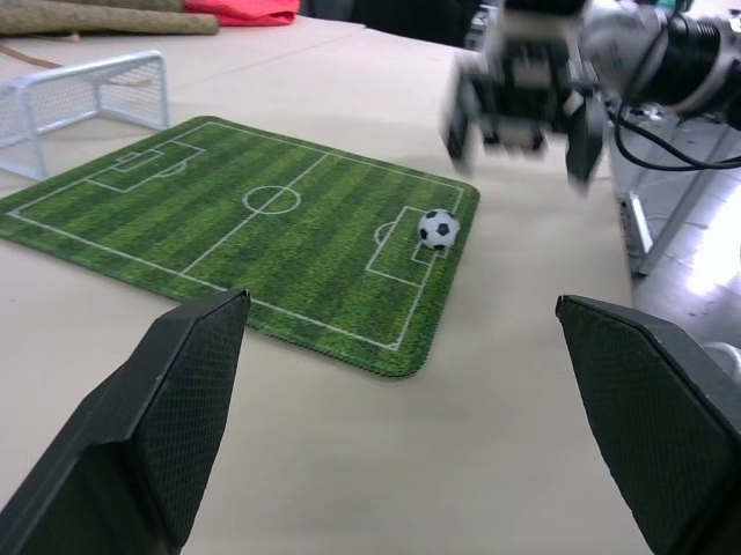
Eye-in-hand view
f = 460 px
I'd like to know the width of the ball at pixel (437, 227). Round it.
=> Approximately 0.02 metres.
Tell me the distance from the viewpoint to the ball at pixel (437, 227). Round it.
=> Approximately 0.24 metres.
